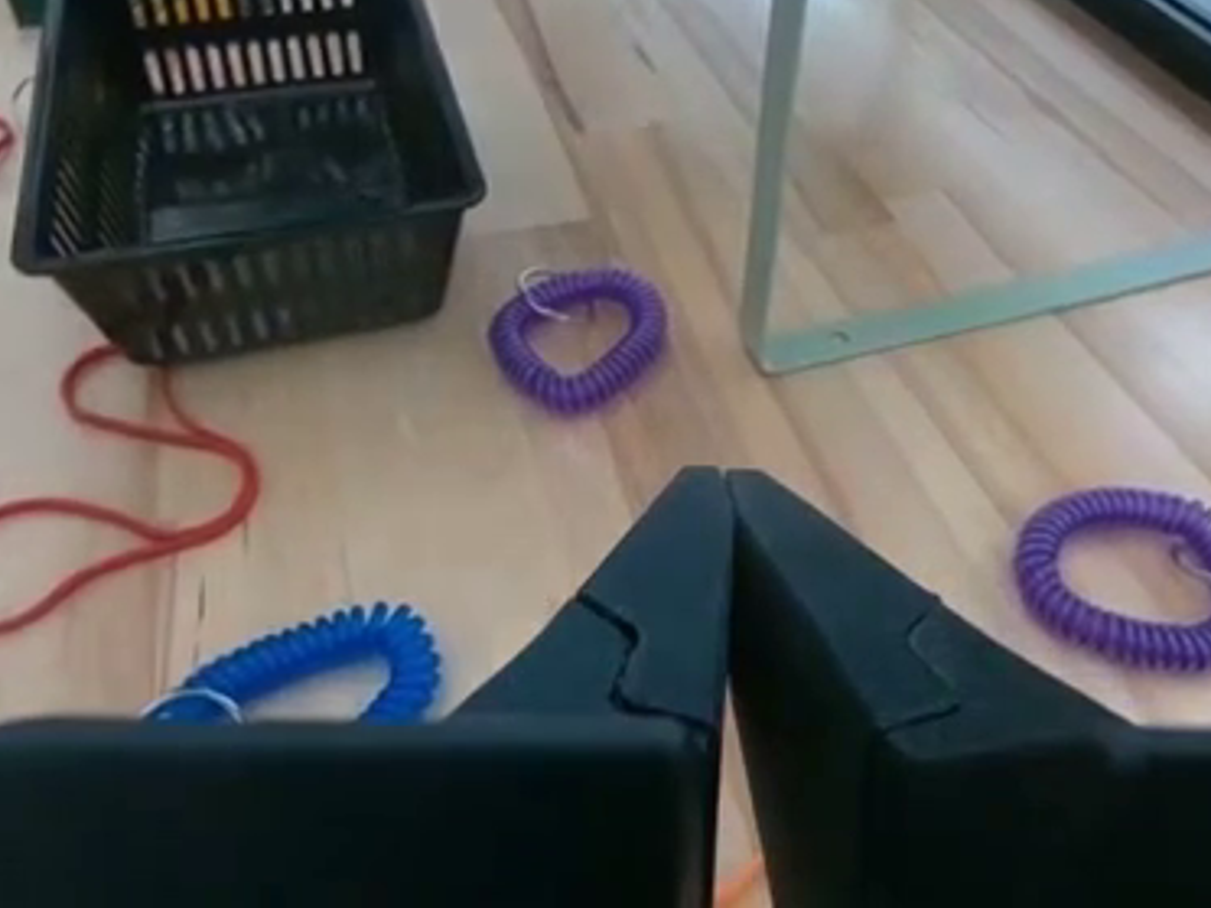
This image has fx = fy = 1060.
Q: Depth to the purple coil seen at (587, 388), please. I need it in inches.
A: 11.2in
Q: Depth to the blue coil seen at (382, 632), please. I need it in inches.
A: 8.9in
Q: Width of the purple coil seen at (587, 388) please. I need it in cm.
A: 5.1cm
